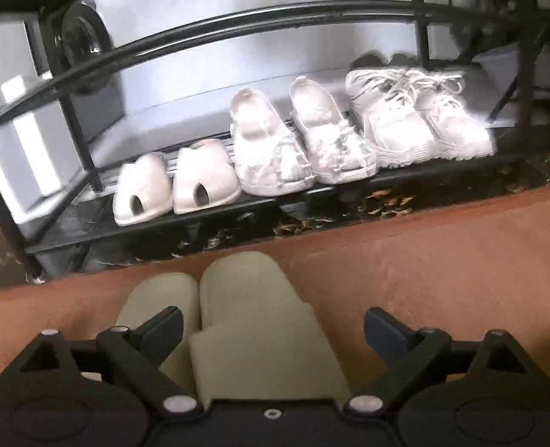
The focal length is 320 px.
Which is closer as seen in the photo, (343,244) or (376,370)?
(376,370)

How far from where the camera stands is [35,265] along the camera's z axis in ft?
1.246

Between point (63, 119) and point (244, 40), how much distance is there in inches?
40.93

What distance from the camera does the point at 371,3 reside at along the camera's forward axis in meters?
0.260

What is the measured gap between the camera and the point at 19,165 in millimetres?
618

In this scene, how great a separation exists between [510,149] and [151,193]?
1.679ft

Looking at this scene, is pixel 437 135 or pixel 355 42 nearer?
pixel 437 135

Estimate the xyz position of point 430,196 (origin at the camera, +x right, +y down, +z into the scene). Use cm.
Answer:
(21.7, -3.9, 40.7)

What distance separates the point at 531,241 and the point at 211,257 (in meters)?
0.401

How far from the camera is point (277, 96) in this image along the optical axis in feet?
3.779

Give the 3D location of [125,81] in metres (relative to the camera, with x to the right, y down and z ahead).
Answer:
(-0.809, -0.784, 1.473)

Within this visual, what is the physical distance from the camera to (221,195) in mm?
390

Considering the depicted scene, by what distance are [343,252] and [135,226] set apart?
0.258 metres

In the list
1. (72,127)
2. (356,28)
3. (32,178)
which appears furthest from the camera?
(356,28)

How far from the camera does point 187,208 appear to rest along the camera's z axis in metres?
0.389

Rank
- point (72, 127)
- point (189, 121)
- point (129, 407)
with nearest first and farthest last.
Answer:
1. point (129, 407)
2. point (72, 127)
3. point (189, 121)

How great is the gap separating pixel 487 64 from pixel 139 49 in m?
1.021

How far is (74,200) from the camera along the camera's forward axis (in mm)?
529

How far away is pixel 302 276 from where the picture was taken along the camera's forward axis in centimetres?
33.2

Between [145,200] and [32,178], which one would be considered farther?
[32,178]

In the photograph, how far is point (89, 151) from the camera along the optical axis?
603mm

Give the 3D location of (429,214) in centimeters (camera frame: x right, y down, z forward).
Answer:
(20.0, -1.3, 37.6)

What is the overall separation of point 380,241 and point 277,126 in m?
0.215
